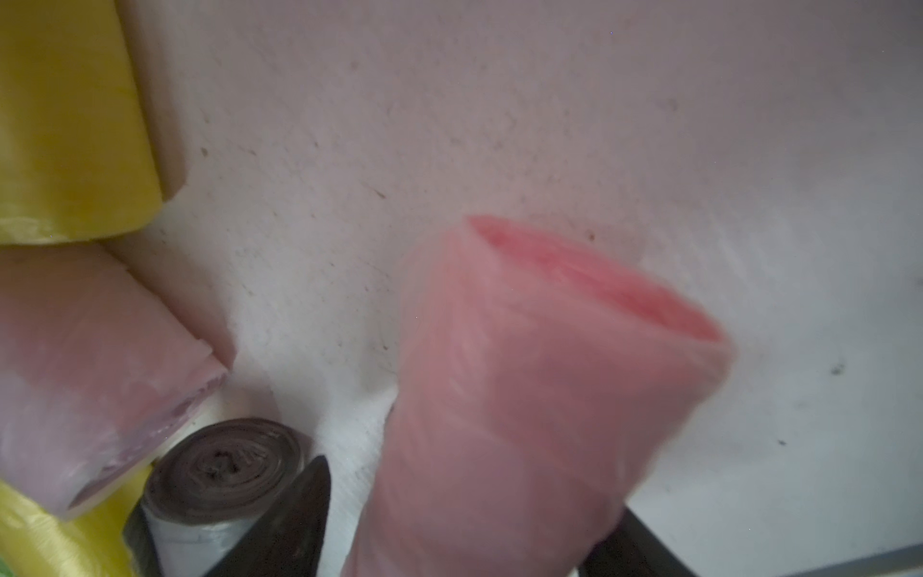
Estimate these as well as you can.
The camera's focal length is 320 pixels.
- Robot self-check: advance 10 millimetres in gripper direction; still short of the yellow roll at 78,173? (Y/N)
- Y
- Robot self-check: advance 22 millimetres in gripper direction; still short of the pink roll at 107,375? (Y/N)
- N
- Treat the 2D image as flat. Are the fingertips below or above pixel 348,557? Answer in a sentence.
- In the 2D image, the fingertips are above pixel 348,557.
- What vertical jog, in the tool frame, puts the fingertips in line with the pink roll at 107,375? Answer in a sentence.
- The up/down offset of the pink roll at 107,375 from the tool axis, in the gripper's own frame, is 24 millimetres up.
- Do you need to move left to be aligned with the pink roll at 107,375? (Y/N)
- Y
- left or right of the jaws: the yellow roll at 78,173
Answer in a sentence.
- The side of the gripper that the yellow roll at 78,173 is on is the left.
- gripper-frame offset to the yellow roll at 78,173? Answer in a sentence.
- In the end effector's frame, the offset from the fingertips to the yellow roll at 78,173 is 93 millimetres to the left, 76 millimetres up and 22 millimetres forward.
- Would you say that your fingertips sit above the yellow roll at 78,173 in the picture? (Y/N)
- N.
